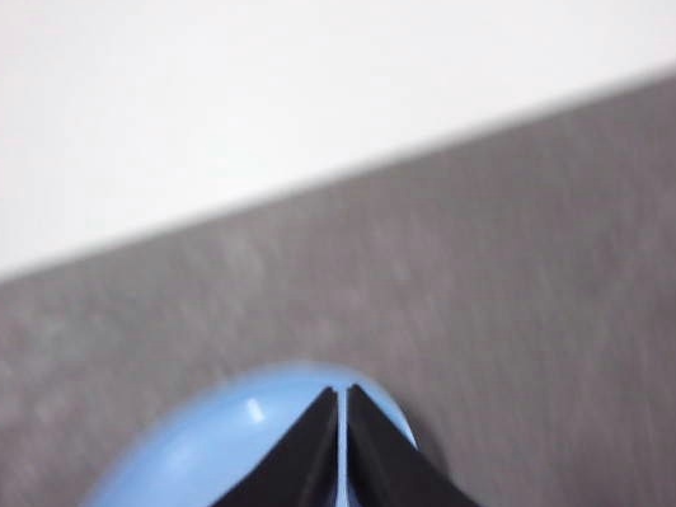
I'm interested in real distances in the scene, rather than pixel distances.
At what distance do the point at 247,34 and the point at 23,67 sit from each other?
0.29m

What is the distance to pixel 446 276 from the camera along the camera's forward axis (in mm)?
478

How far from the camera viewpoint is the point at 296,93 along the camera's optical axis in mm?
719

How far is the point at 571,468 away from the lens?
0.28 metres

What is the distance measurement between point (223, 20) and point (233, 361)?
0.42 m

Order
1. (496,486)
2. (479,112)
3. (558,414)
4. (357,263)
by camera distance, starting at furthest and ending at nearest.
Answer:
1. (479,112)
2. (357,263)
3. (558,414)
4. (496,486)

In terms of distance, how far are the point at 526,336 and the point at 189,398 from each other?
0.847 feet

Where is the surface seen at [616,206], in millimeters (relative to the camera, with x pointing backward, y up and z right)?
(-484, 39, 234)

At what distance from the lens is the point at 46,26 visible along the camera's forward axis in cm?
69.4

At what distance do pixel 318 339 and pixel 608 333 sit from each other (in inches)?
8.33

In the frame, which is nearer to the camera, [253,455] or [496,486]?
[496,486]

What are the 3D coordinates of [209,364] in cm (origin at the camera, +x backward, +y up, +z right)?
(-48.2, -9.4, -10.9)

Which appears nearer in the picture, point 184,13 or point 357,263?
point 357,263

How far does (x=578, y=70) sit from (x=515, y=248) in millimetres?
324

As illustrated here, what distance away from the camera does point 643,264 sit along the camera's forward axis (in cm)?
40.2

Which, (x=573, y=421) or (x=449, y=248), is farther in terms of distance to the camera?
(x=449, y=248)

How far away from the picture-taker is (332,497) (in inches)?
4.20

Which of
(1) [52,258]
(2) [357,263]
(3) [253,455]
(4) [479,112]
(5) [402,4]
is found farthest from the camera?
(1) [52,258]

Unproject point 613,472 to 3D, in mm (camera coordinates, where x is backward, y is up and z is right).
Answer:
(-272, -104, 131)

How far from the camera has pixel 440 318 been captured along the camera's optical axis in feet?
1.40

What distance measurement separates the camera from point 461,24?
26.31 inches

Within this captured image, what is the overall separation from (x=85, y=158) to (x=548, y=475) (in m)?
0.71

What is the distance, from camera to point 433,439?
328 millimetres
